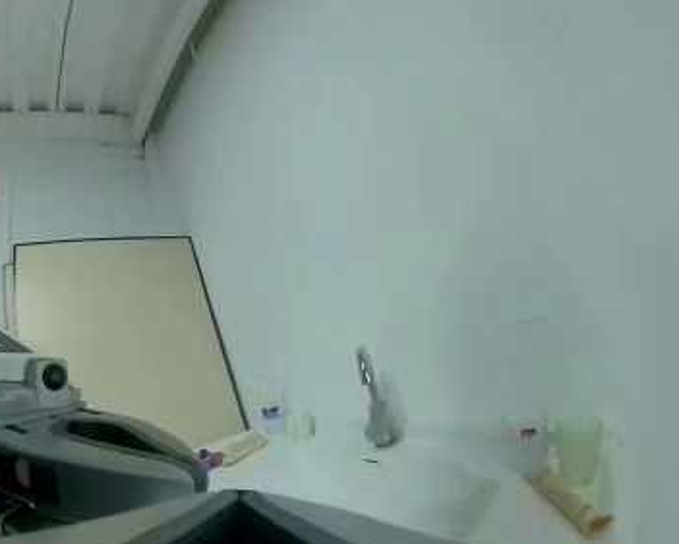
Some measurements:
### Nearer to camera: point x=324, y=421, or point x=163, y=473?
Point x=163, y=473

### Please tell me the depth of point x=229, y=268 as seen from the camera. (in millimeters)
About 1203 millimeters

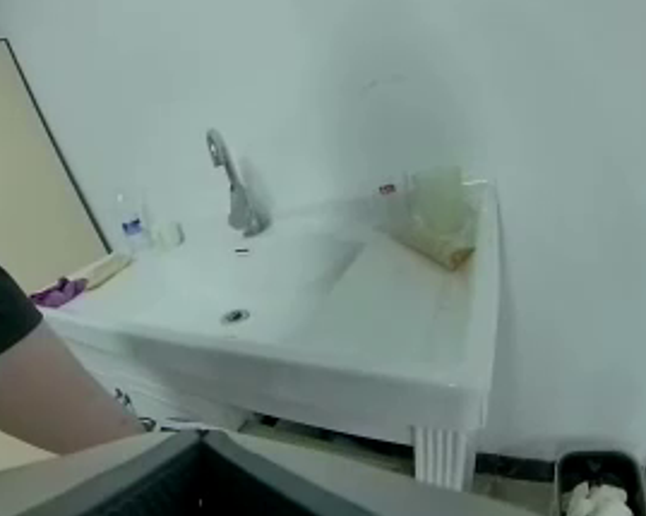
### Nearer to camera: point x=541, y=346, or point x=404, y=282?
Point x=404, y=282

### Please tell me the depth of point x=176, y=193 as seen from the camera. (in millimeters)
About 969 millimeters

